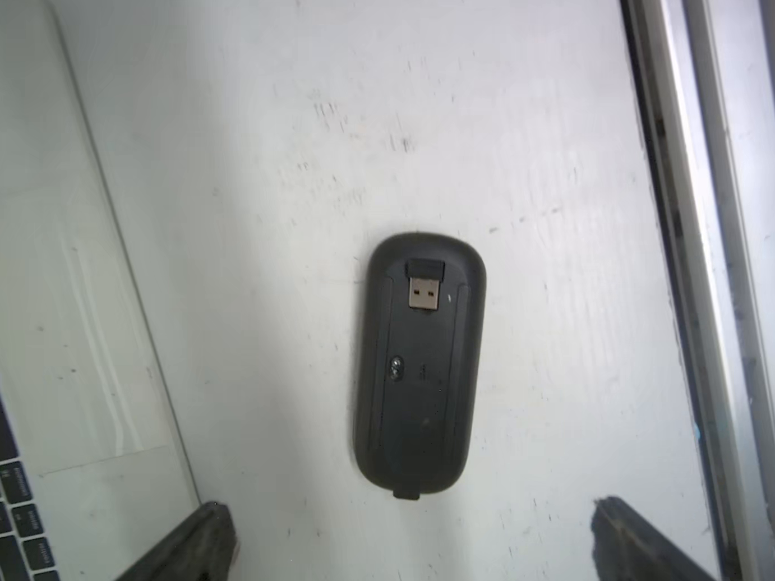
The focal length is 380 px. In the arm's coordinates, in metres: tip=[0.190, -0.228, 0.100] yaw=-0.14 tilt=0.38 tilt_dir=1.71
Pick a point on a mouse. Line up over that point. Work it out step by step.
Mouse: pixel (417, 366)
Where the gripper would land: (431, 409)
Error right in the image ≈ -0.006 m
Error up in the image ≈ 0.017 m
Image right, in the arm's axes = (cos(yaw), sin(yaw)) = (cos(-0.14), sin(-0.14)) = (0.990, -0.140)
Image up, in the arm's axes = (-sin(yaw), cos(yaw)) = (0.140, 0.990)
Move = error right × image right + error up × image up = -0.006 × (0.990, -0.140) + 0.017 × (0.140, 0.990) = (-0.004, 0.018) m
New position = tip + move = (0.190, -0.228) + (-0.004, 0.018) = (0.186, -0.210) m
Length of the move = √((-0.004)² + 0.018²) = 0.018 m
Already lined up (within 0.02 m)? 0.018 < 0.02, so yes
